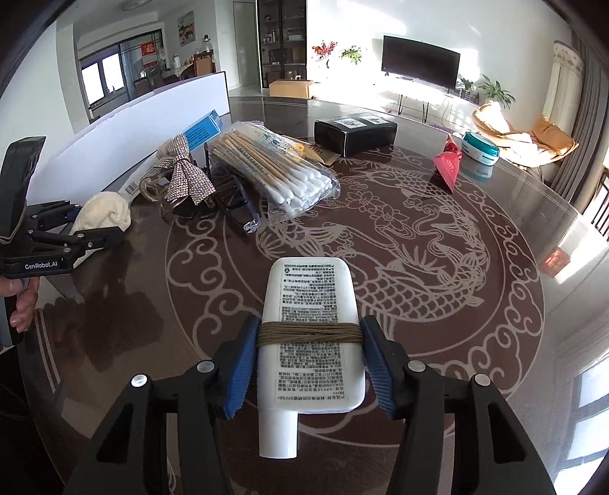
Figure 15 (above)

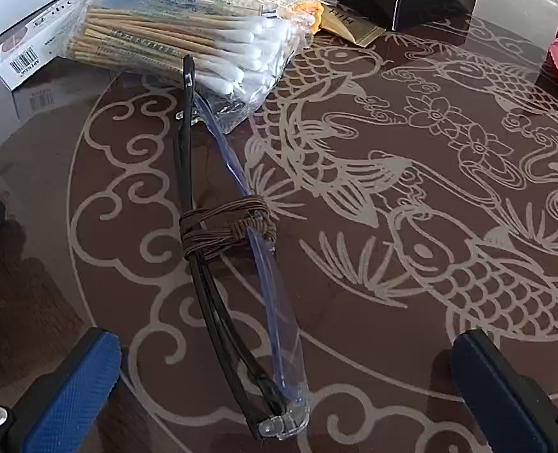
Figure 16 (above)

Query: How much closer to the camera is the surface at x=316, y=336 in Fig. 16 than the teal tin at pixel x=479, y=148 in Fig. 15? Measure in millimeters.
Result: 153 millimeters
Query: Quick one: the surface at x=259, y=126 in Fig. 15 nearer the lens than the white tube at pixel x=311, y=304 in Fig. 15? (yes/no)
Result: no
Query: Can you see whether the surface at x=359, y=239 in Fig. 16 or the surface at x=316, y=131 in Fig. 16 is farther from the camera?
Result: the surface at x=316, y=131 in Fig. 16
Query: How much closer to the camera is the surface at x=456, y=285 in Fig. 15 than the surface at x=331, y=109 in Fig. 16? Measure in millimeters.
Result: 36 millimeters
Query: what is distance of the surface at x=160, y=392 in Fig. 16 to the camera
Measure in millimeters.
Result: about 107 millimeters
